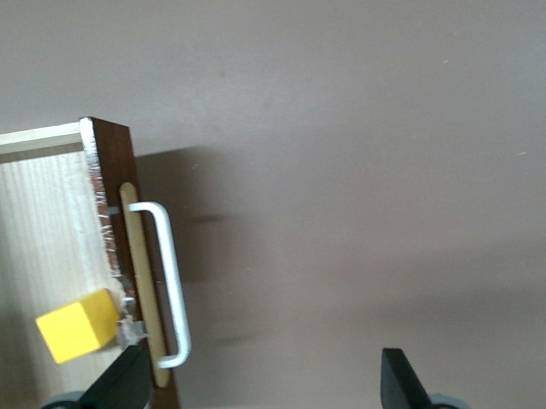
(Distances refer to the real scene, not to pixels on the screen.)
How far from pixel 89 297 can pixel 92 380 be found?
0.372 ft

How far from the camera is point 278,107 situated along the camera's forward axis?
50.3 centimetres

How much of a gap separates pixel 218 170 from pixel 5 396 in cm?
35.5

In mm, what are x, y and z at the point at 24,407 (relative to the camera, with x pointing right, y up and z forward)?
(-281, -230, 454)

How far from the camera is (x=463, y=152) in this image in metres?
0.473

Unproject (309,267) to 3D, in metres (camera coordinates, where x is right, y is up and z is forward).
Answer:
(0.048, -0.082, 0.516)

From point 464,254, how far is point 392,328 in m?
0.134

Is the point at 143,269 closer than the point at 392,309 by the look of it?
Yes

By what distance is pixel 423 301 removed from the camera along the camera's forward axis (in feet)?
1.629

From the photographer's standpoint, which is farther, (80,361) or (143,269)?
(80,361)

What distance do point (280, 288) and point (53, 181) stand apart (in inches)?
11.53

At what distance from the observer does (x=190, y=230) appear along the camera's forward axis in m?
0.533

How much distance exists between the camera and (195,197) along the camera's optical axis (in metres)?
0.529

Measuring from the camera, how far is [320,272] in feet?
1.686

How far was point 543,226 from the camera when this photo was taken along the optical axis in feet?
1.525

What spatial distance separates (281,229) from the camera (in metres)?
0.517

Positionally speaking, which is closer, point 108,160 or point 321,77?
point 108,160

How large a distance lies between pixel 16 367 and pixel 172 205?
251 mm

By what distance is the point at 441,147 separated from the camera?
18.75 inches

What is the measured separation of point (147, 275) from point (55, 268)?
11.1 centimetres

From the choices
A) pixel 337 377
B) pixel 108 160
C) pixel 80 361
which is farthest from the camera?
pixel 337 377

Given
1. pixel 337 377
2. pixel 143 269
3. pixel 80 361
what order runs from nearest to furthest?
pixel 143 269 < pixel 80 361 < pixel 337 377

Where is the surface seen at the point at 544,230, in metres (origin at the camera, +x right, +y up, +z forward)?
(0.334, -0.032, 0.465)
